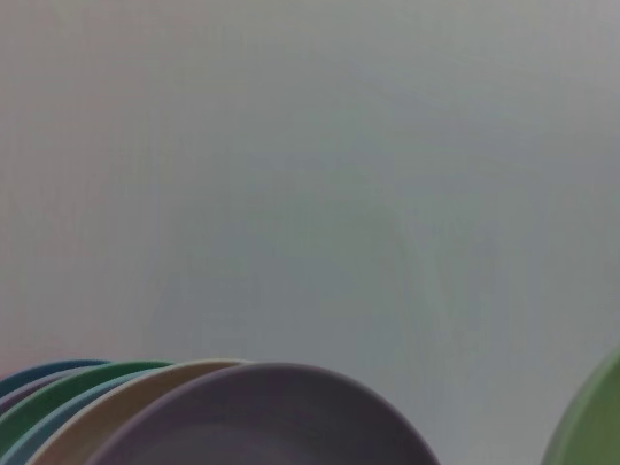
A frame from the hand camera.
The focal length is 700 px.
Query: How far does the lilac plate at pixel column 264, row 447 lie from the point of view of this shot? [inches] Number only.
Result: 10.6
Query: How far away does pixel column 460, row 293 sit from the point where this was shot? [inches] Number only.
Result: 20.9
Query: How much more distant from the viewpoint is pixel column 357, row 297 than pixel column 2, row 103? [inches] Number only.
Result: 3.0
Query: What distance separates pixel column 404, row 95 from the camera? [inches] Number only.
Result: 21.0
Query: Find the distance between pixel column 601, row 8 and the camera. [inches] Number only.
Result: 24.0
